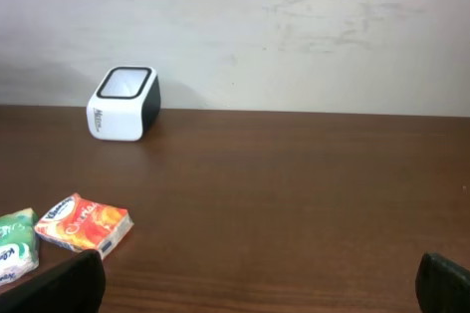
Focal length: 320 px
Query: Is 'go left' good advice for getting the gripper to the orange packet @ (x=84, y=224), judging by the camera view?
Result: Yes.
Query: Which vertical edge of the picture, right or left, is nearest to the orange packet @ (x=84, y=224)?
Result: Left.
